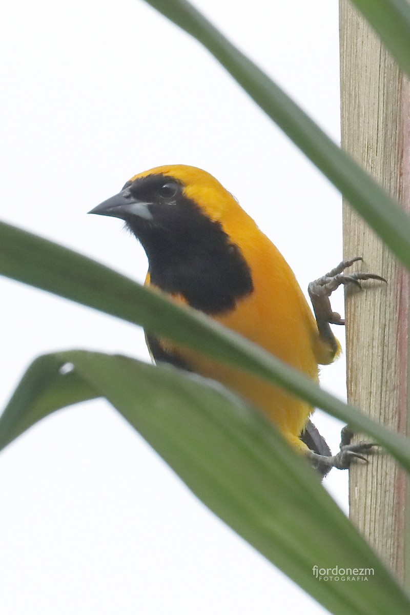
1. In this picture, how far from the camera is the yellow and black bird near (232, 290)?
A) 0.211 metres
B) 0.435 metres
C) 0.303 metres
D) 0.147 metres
B)
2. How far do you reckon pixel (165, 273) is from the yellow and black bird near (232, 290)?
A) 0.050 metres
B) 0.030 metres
B)
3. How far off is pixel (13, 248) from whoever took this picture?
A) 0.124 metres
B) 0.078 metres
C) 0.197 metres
C)
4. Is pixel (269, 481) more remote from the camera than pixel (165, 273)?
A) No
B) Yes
A)
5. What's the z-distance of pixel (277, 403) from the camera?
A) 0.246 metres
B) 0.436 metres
B)
